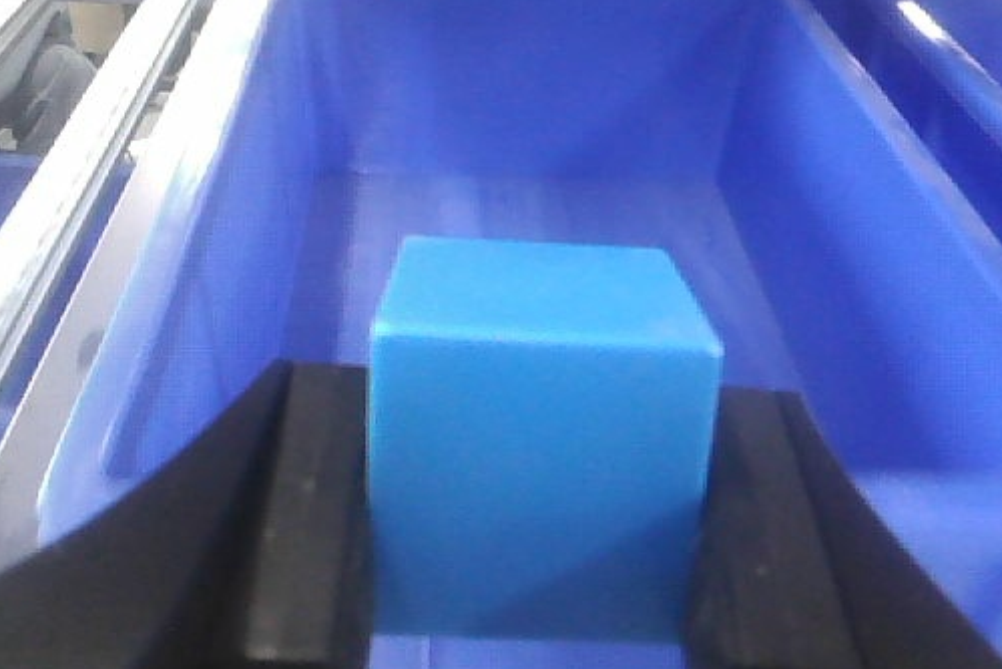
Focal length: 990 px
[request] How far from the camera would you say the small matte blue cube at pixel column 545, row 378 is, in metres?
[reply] Estimated at 0.093 metres.
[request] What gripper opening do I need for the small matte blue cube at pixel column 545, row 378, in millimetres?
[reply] I'd estimate 33 millimetres.
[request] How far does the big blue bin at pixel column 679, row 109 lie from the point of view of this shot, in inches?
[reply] 28.9 inches from the camera.
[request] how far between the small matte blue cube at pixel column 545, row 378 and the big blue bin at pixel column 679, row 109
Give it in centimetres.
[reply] They're about 66.1 centimetres apart.
